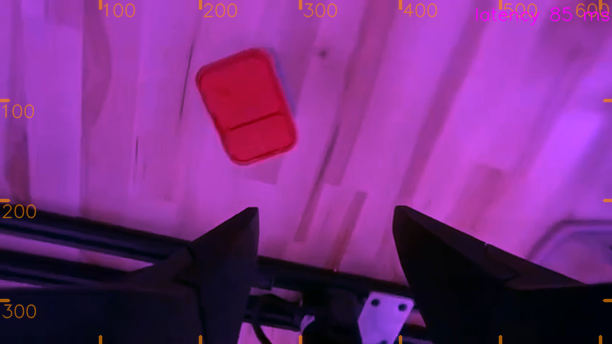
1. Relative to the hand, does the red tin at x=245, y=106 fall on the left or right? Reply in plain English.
For alignment with the red tin at x=245, y=106, the direction of travel is left.
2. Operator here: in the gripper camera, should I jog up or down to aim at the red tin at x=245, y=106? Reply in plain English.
Aiming the end effector at the red tin at x=245, y=106 requires, in the camera image, a move up.
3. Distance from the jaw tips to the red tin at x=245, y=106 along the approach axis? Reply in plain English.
For the fingertips to be even with the red tin at x=245, y=106, the arm must advance 93 mm.
